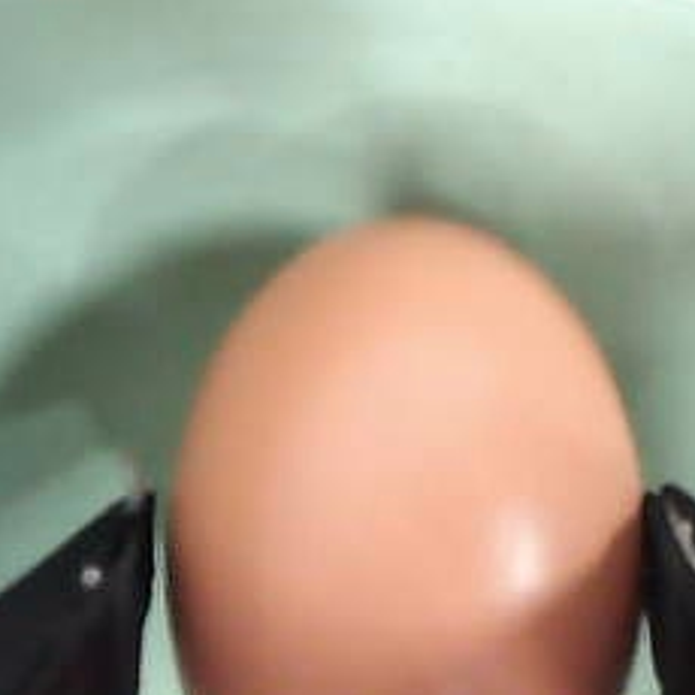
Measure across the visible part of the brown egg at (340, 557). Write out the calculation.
True size ≈ 3.9 cm
Edges: (170, 557), (639, 557)
Size in the image = 639 - 170 = 469 px
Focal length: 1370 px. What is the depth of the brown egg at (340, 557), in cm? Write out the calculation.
Distance = focal length · true size / size in the image = 1370 · 3.9 / 469 = 11.4 cm
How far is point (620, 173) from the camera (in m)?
0.13
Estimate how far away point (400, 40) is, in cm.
11.8
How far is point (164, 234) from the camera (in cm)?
13.8
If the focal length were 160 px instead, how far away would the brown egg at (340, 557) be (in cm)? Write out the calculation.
Distance = focal length · true size / size in the image = 160 · 3.9 / 469 = 1.3 cm
